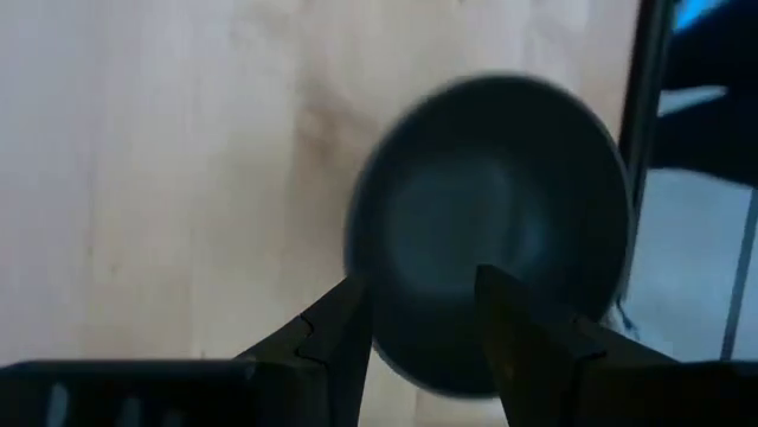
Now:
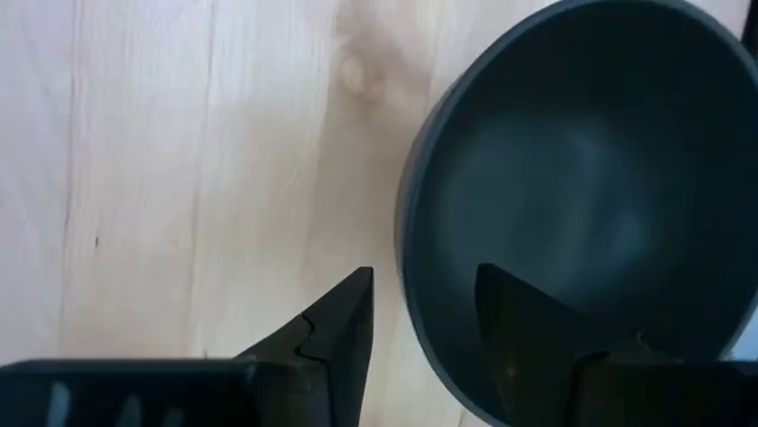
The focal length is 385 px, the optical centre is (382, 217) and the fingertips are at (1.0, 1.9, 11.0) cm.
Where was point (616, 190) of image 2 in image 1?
[523, 207]
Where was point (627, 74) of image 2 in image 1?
[523, 128]
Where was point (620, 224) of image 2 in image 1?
[527, 233]
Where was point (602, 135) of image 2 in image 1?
[508, 170]
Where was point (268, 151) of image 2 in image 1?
[247, 184]
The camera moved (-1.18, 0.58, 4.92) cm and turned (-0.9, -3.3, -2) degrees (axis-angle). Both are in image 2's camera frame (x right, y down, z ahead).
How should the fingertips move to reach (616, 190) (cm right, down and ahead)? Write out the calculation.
In image 1: (523, 207)
Lens distortion: small
With the camera's turn undone = (523, 207) rotated by (0.9, 3.3, 2) degrees = (549, 206)
Disparity in x = 549 - 616 = -67 px
Pixels from centre = 549 - 382 = 167 px
Depth = (focal length · move right - pixels from centre · move ahead) / disparity = (385 · (-1.18) - 167 · 4.92) / (-67) = (-454.3 - 821.64) / (-67) = -1275.94 / (-67) = 19.0 cm
Right of the camera = (x - centre x) · depth / focal length = (616 - 382) · 19.0 / 385 = 11.5 cm
Down from the camera = (y - centre y) · depth / focal length = (190 - 217) · 19.0 / 385 = -1.3 cm
From the fingertips = (right, down, depth) - fingertips = (11.5, -1.3, 19.0) - (1.0, 1.9, 11.0) = (10.5, -3.2, 8.0) cm
Between the fingers? no
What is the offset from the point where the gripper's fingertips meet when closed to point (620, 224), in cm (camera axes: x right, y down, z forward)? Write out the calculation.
In image 1: (527, 233)
Lens distortion: small
With the camera's turn undone = (527, 233) rotated by (0.9, 3.3, 2) degrees = (552, 233)
Disparity in x = 552 - 620 = -68 px
Pixels from centre = 552 - 382 = 170 px
Depth = (focal length · move right - pixels from centre · move ahead) / disparity = (385 · (-1.18) - 170 · 4.92) / (-68) = (-454.3 - 836.4) / (-68) = -1290.7 / (-68) = 19.0 cm
Right of the camera ≈ 11.9 cm
Down from the camera ≈ 0.4 cm
From the fingertips = (right, down, depth) - fingertips = (11.9, 0.4, 19.0) - (1.0, 1.9, 11.0) = (10.9, -1.5, 8.0) cm
Between the fingers? no
